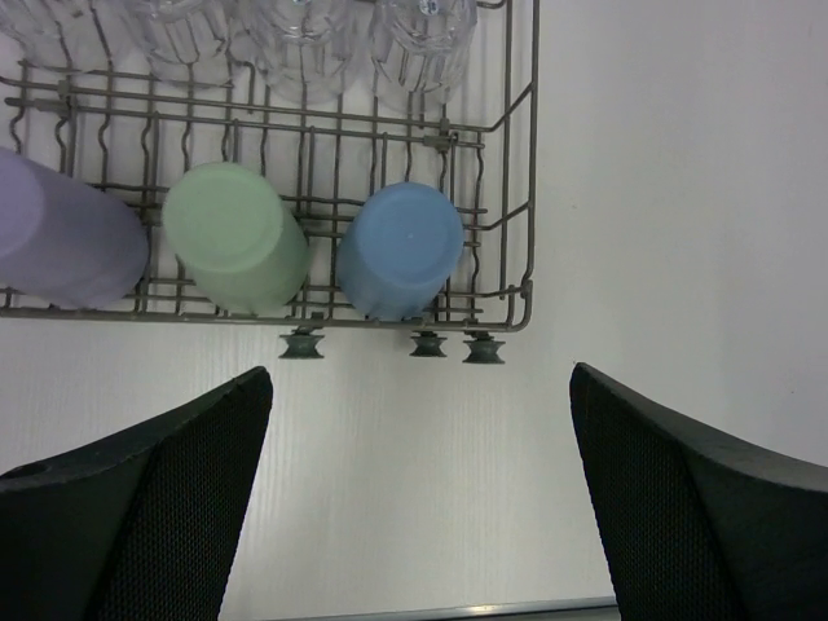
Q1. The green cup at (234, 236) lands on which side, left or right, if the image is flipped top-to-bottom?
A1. Left

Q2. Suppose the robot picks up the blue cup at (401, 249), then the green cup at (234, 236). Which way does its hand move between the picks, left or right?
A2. Left

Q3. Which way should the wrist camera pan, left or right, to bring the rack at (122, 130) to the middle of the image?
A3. Left

